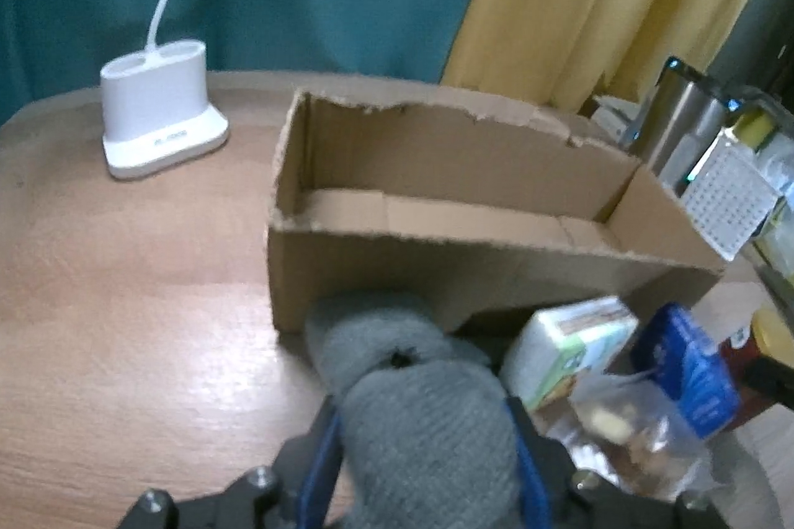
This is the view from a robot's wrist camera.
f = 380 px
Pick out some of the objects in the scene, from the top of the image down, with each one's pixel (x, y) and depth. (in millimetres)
1. white perforated plastic basket: [727, 198]; 304 mm
2. cardboard box: [495, 205]; 260 mm
3. blue plastic package: [679, 356]; 165 mm
4. white green small box: [541, 366]; 139 mm

